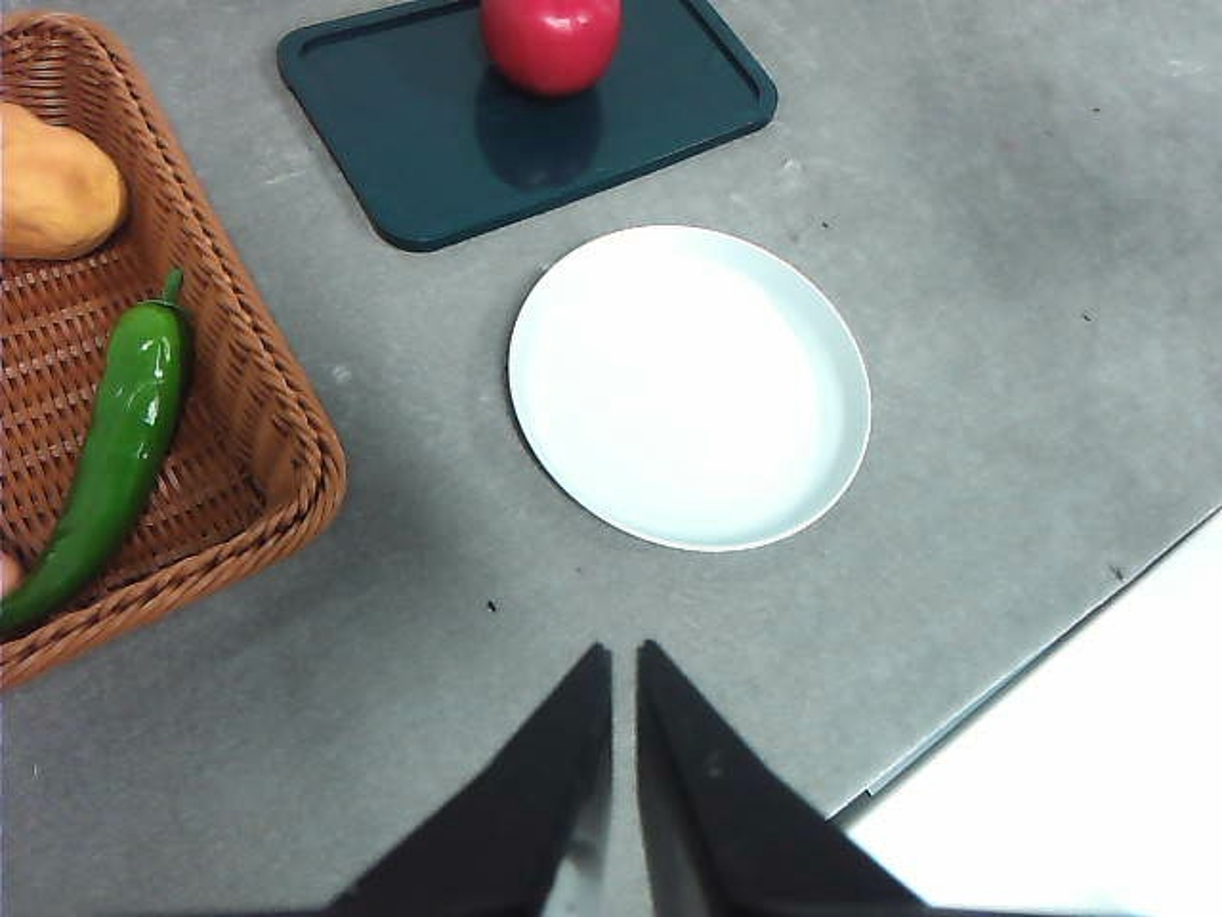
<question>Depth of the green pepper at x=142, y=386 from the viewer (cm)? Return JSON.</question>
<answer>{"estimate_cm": 36}</answer>
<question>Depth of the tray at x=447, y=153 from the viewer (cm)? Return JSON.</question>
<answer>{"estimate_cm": 48}</answer>
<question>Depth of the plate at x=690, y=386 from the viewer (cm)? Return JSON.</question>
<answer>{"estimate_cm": 45}</answer>
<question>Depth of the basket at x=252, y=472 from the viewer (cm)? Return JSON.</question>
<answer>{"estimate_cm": 38}</answer>
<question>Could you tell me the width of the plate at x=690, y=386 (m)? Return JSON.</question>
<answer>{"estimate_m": 0.19}</answer>
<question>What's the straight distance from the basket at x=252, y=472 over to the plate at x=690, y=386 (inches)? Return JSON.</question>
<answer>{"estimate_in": 8}</answer>
